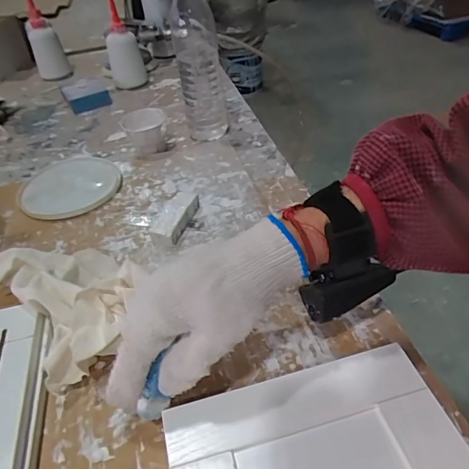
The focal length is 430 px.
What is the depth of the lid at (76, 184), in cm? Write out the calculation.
Edge pixels: (18, 205), (120, 171)
Physical size ≈ 13.7 cm
Size in the image = √((120 - 18)² + (205 - 171)²) = 108 px
Distance from the camera = focal length × physical size / size in the image = 430 × 13.7 / 108 = 54.5 cm
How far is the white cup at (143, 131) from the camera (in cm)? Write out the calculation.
Edge pixels: (144, 108), (144, 154)
Physical size ≈ 6.6 cm
Size in the image = 154 - 108 = 46 px
Distance from the camera = focal length × physical size / size in the image = 430 × 6.6 / 46 = 61.7 cm
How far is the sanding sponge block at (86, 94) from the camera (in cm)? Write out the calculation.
Edge pixels: (66, 100), (107, 88)
Physical size ≈ 7.8 cm
Size in the image = √((107 - 66)² + (100 - 88)²) = 43 px
Distance from the camera = focal length × physical size / size in the image = 430 × 7.8 / 43 = 78.0 cm
